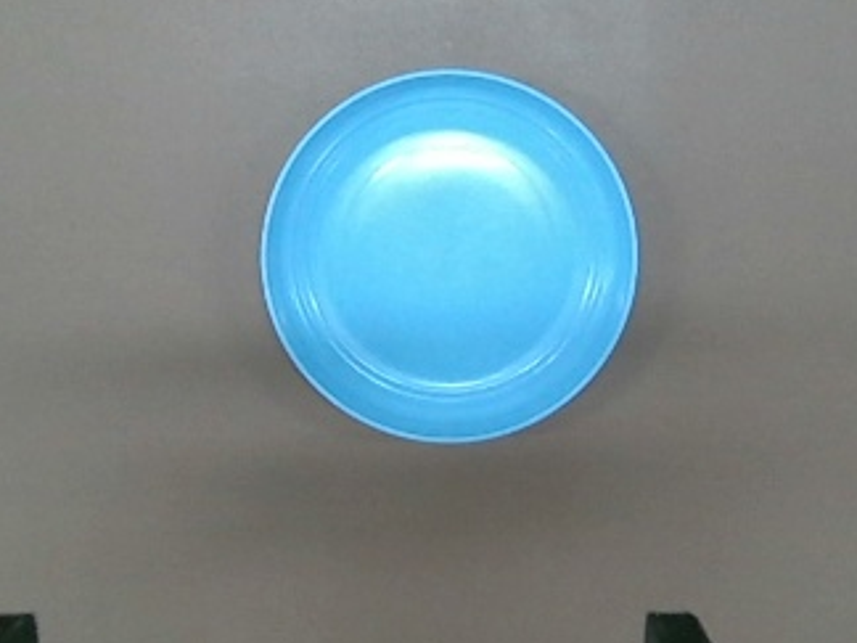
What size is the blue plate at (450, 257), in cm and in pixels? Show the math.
Actual span ≈ 20.0 cm
Opposite edges: (260, 256), (638, 256)
Apparent span = 638 - 260 = 378 px
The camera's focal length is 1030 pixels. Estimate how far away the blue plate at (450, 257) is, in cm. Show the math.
Distance = focal length × actual span / apparent span = 1030 × 20.0 / 378 = 54.5 cm
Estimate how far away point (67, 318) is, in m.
0.57
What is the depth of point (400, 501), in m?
0.58
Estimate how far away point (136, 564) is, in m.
0.59
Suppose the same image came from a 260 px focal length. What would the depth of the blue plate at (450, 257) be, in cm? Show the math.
Distance = focal length × actual span / apparent span = 260 × 20.0 / 378 = 13.8 cm
